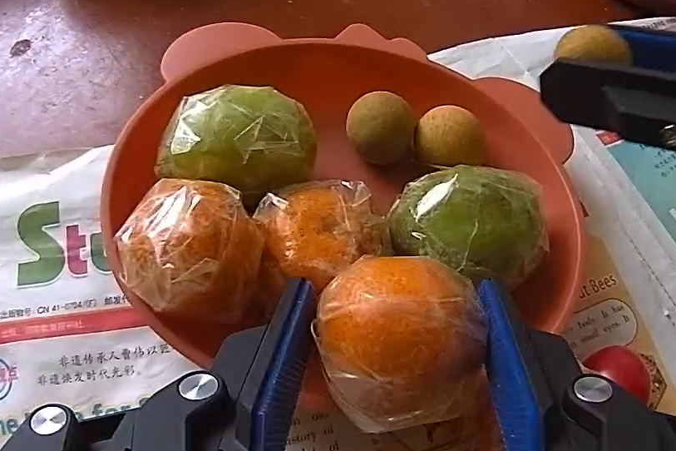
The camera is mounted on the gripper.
<question>Tell me how wide the plastic-wrapped orange located at x=400, y=327 is. (in centimeters)</question>
<answer>It measures about 3.5cm.</answer>
<question>If I'm looking through this camera, how far away is the orange plate in centimeters?</question>
<answer>About 19.8cm from the camera.</answer>
